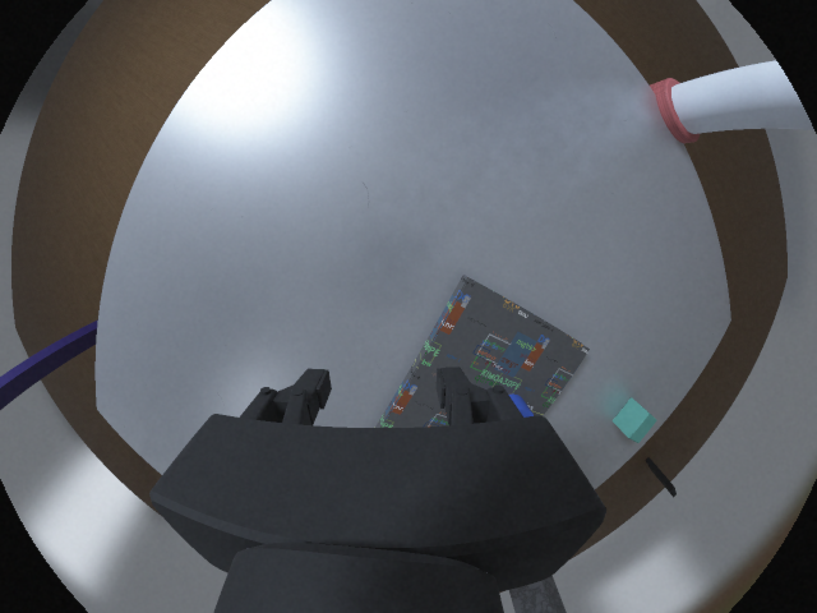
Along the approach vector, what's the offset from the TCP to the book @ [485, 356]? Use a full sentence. For the fingertips to be even with the book @ [485, 356], the arm must advance 9.4 centimetres.
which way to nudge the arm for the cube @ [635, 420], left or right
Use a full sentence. The cube @ [635, 420] lies to the gripper's right.
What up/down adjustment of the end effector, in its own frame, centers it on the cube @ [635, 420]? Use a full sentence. From the hand camera's perspective, the cube @ [635, 420] is offset from the gripper centerline by 15.1 centimetres down.
